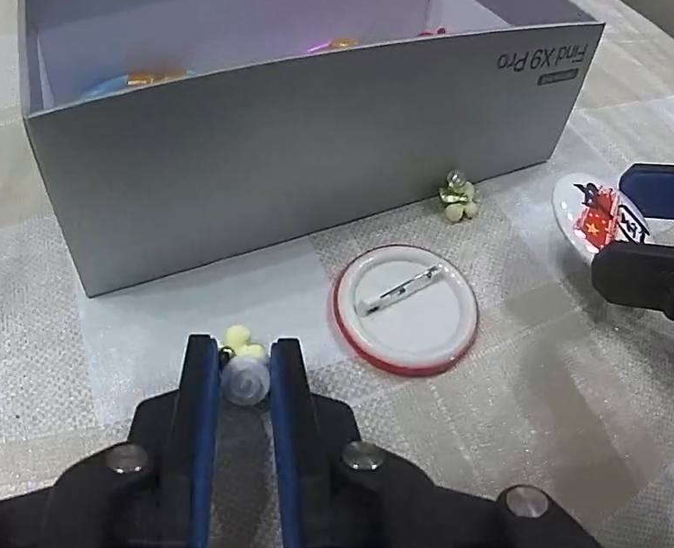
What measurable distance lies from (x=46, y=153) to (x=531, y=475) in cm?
13.8

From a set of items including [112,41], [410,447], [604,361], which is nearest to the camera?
[410,447]

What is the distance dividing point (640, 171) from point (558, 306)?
5.4 cm

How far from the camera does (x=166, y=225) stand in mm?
129

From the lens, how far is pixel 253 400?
0.123 metres

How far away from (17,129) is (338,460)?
0.585 ft

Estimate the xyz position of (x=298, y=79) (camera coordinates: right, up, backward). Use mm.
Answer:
(-8, 43, -113)

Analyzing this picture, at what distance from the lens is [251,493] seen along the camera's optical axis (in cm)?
11.4

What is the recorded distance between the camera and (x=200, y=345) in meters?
0.111

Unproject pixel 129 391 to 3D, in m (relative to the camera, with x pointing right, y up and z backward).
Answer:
(-0.051, -0.030, -0.123)

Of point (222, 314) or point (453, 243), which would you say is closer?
point (222, 314)

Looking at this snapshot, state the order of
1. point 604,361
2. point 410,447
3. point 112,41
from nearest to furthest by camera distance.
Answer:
point 410,447, point 604,361, point 112,41

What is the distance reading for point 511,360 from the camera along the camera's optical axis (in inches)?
5.74

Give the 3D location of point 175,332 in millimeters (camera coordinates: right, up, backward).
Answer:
(-42, -16, -136)

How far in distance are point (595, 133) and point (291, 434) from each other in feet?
0.688

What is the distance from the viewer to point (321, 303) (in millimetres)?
149

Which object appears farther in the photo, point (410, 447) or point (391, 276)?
point (391, 276)

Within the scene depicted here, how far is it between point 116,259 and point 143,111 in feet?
0.152

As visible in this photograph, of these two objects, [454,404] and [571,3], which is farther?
[571,3]

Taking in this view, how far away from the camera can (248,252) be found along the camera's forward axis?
15.5cm

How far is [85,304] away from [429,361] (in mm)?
95

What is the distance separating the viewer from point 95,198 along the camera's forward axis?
0.364 feet

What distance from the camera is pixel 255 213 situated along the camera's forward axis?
142 millimetres
